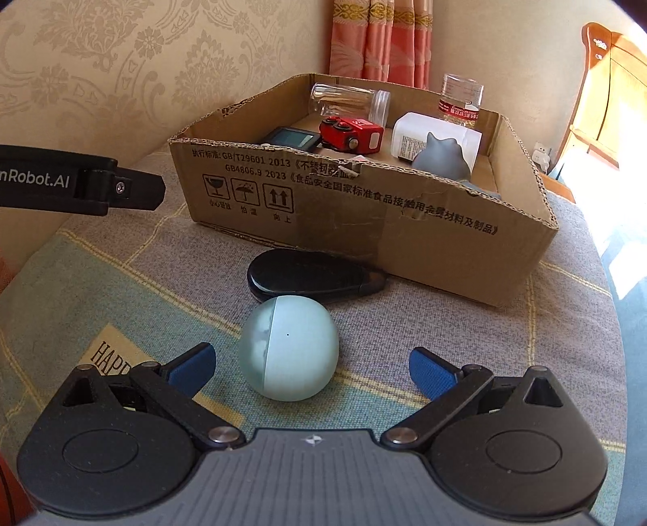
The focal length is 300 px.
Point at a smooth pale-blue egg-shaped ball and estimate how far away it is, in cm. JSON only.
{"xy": [288, 346], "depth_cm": 14.3}
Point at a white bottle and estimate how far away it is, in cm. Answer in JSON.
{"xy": [412, 128], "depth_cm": 24.9}
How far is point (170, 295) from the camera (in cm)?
18.9
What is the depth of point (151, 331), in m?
0.171
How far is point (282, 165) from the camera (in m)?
0.161
